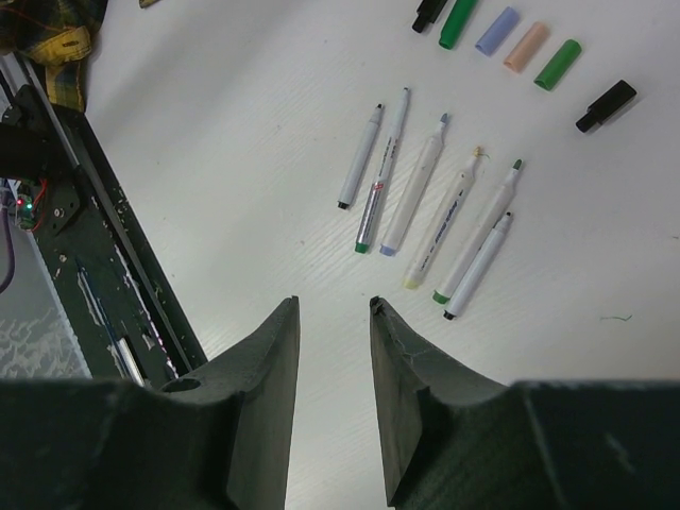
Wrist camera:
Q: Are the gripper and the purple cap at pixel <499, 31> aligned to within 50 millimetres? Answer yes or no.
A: No
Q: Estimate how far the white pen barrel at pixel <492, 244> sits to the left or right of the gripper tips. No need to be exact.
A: 107 millimetres right, roughly.
